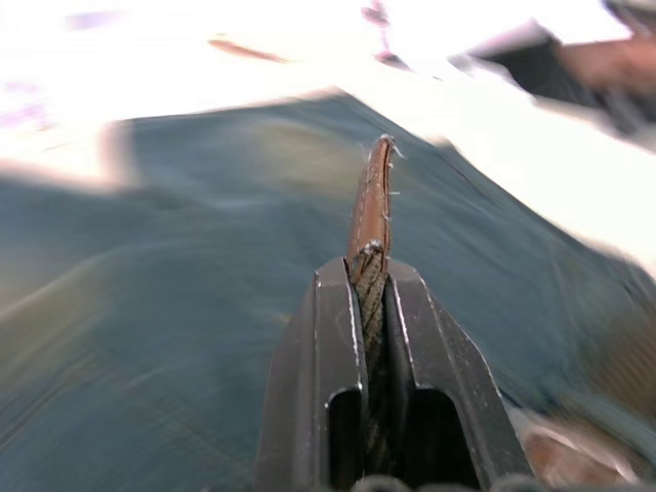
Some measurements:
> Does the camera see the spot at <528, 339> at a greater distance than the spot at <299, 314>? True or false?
True.
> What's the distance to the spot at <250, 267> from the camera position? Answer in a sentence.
That's 10 inches.
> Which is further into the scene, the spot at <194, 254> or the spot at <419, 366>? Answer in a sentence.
The spot at <194, 254> is the more distant one.
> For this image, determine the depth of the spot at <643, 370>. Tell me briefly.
Roughly 9 inches.
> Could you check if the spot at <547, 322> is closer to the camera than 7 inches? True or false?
False.
